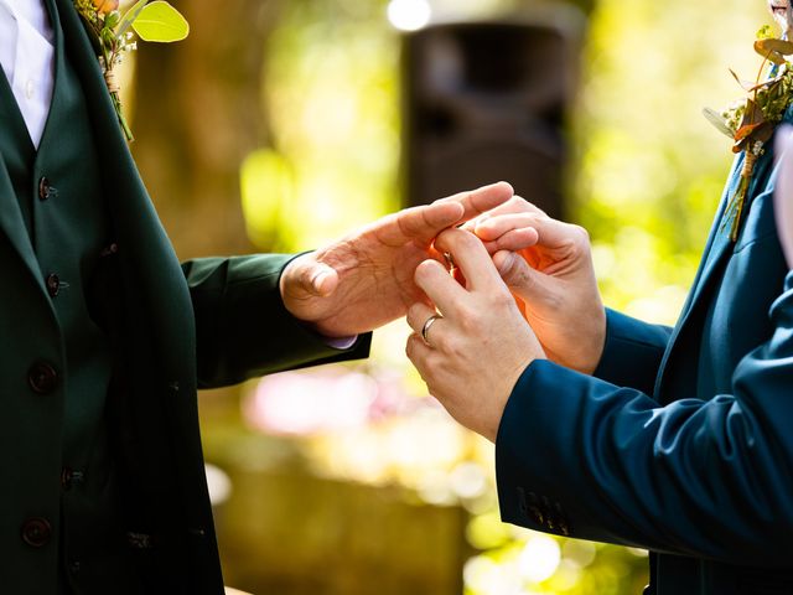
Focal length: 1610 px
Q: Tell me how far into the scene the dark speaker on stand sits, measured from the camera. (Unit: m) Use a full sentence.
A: Measured from the camera, the dark speaker on stand is 3.40 metres away.
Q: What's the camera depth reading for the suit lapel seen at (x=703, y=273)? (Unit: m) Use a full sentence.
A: In this image, the depth of the suit lapel seen at (x=703, y=273) is roughly 1.38 metres.
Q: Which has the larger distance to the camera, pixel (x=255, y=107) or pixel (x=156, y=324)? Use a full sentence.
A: Of pixel (x=255, y=107) and pixel (x=156, y=324), the one sitting further away is pixel (x=255, y=107).
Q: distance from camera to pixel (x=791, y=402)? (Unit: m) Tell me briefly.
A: The range from the camera to pixel (x=791, y=402) is 1.24 metres.
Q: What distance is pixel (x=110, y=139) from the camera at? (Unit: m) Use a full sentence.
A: From the viewpoint of this photo, pixel (x=110, y=139) is 1.38 metres away.
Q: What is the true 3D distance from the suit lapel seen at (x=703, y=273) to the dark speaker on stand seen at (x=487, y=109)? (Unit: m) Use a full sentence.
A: From the suit lapel seen at (x=703, y=273) to the dark speaker on stand seen at (x=487, y=109) it is 2.06 metres.
